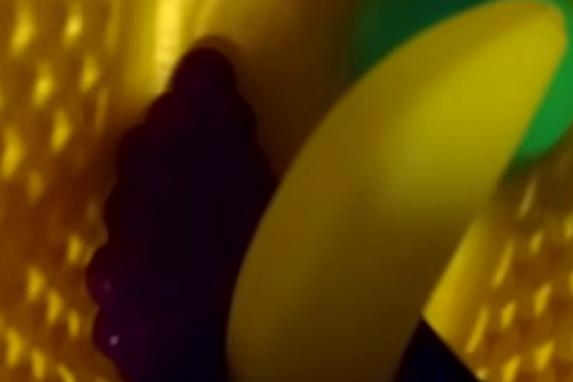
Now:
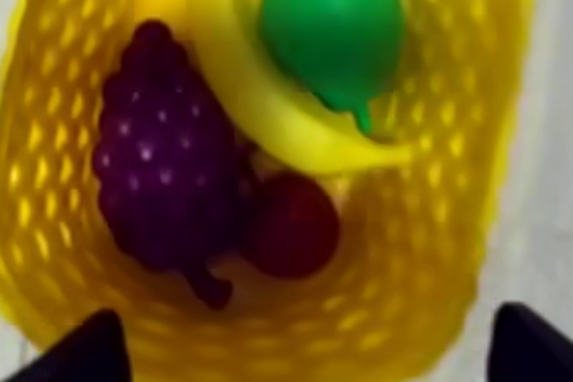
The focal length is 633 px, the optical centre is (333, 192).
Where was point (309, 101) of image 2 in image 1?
hidden
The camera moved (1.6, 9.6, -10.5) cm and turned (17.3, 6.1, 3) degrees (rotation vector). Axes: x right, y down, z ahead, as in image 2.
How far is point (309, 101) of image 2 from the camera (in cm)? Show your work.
In image 1: hidden, so can't triangulate
Depth by eye ≈ 27.6 cm
